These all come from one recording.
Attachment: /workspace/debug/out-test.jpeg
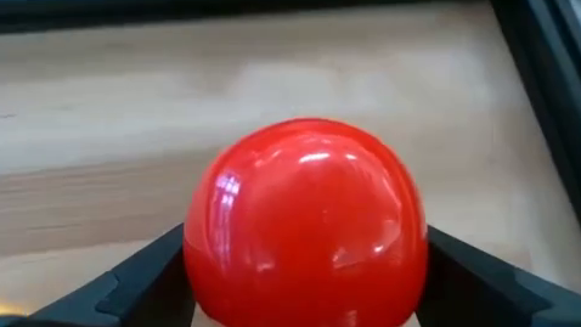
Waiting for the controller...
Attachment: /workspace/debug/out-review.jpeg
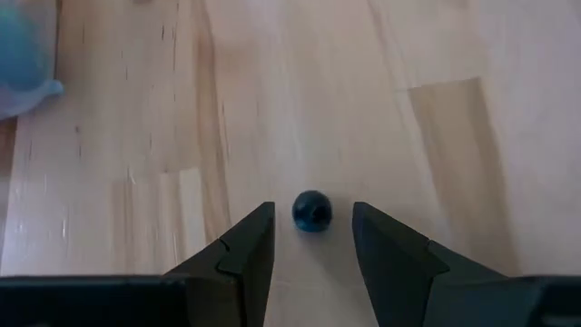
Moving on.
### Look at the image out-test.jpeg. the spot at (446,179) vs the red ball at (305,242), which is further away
My answer is the spot at (446,179).

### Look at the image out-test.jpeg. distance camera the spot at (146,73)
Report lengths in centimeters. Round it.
It's 17 centimeters away.

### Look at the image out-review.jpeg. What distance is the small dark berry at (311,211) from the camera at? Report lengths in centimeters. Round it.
That's 11 centimeters.

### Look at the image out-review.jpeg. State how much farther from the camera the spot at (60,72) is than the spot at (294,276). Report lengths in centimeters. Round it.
My estimate is 3 centimeters.

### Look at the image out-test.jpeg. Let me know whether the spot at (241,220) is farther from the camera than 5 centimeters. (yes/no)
yes

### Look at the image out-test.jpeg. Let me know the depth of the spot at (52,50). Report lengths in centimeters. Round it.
I'd estimate 17 centimeters.

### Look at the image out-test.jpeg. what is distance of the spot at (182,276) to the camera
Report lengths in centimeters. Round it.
Looks like 9 centimeters.

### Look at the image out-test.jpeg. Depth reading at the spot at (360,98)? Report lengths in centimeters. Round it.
18 centimeters, roughly.

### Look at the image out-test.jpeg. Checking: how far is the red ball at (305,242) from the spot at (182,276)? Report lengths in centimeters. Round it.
Approximately 3 centimeters.

